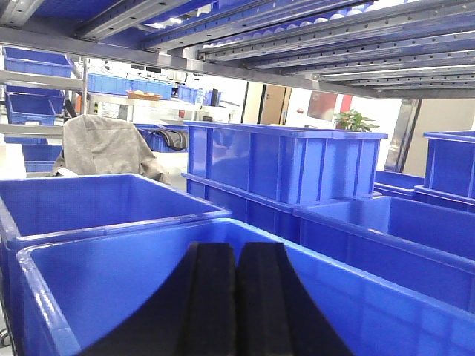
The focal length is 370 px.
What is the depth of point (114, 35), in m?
0.839
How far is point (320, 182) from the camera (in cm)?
79.7
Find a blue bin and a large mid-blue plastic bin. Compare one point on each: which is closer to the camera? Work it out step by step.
Blue bin: at (381, 318), depth ≈ 37.6 cm
Large mid-blue plastic bin: at (286, 165), depth ≈ 75.3 cm
Depths: 37.6 < 75.3
Closer: blue bin
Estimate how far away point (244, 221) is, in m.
0.853
